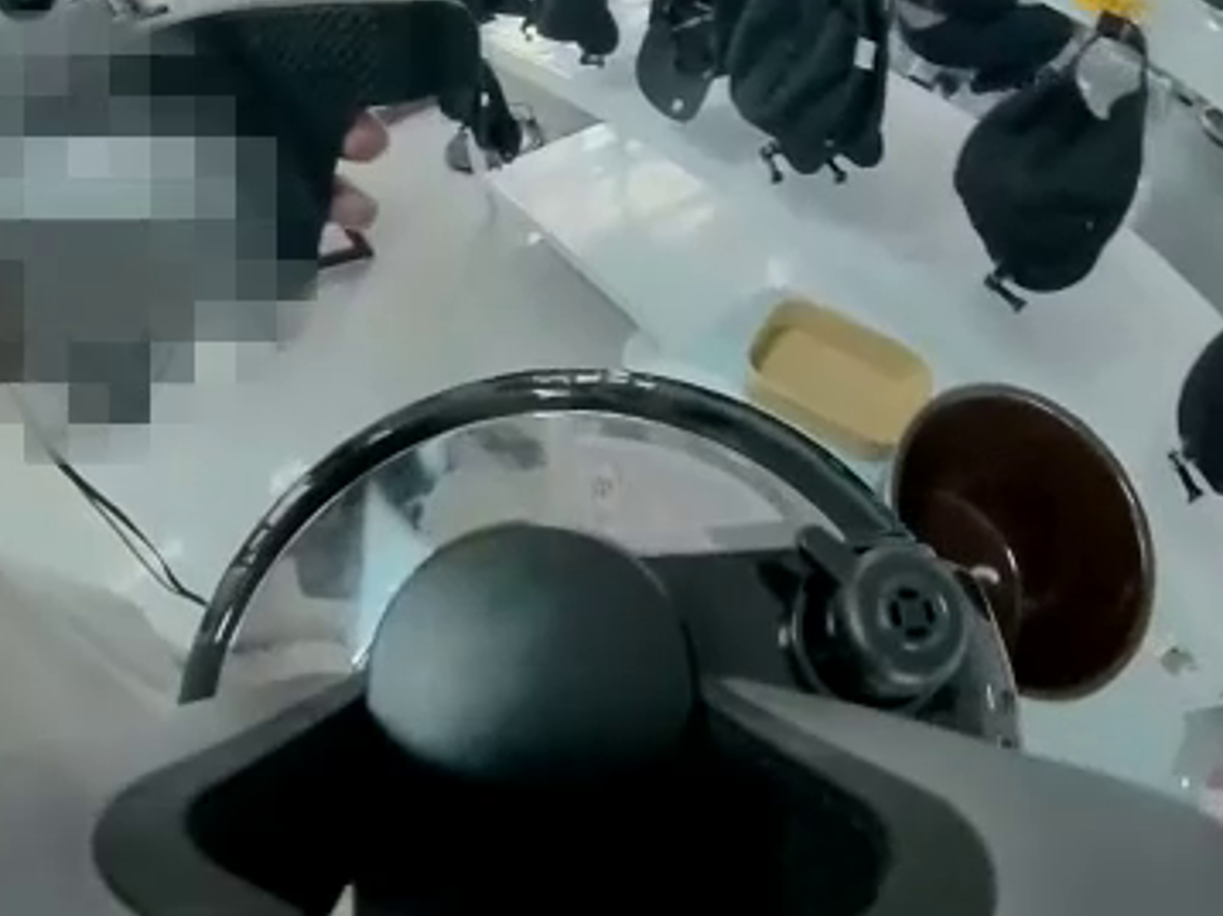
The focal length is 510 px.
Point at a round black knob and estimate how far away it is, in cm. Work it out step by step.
Position in the image: (520, 651)
Endpoints: (529, 524), (529, 784)
Span in pixels = 784 − 524 = 260 px
True span ≈ 5.1 cm
Depth = focal length × true span ÷ span in pixels = 510 × 5.1 ÷ 260 = 10.0 cm
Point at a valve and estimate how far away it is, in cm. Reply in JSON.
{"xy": [893, 616], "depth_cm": 10.4}
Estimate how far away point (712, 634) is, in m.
0.122
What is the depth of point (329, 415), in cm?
137.1
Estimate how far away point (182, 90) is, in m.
0.106
